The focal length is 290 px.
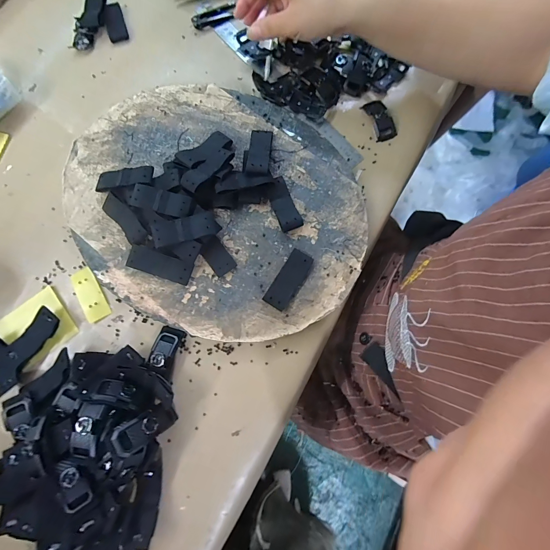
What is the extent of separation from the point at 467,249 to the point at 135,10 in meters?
0.537

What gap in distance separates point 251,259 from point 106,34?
38.5 cm

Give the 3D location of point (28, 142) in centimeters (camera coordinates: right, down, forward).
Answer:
(-31.7, -17.0, 37.3)

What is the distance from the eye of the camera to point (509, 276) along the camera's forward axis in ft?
0.649

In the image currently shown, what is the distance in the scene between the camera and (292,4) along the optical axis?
0.304m

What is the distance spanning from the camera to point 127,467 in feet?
0.869

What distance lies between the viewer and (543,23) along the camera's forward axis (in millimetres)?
281

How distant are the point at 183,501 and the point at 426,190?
3.788ft

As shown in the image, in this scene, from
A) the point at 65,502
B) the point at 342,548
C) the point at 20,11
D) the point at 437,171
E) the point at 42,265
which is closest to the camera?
the point at 65,502

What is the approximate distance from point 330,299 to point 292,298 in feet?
0.134

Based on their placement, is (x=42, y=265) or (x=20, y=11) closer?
(x=42, y=265)

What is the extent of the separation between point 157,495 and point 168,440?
0.163 ft

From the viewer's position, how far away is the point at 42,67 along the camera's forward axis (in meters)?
0.394

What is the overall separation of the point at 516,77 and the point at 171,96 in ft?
1.312

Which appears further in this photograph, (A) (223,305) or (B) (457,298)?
(A) (223,305)

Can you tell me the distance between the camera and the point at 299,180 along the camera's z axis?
1.121 ft

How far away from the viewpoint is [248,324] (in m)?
0.307

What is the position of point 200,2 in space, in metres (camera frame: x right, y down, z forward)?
(-0.106, -0.385, 0.410)

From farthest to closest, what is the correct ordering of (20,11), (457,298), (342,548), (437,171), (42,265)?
1. (437,171)
2. (342,548)
3. (20,11)
4. (42,265)
5. (457,298)

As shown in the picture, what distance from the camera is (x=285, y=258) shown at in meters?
0.323

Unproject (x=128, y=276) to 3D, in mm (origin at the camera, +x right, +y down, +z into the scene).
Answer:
(-161, 2, 319)

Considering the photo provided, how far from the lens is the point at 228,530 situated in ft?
0.946

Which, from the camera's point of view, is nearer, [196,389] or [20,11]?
[196,389]
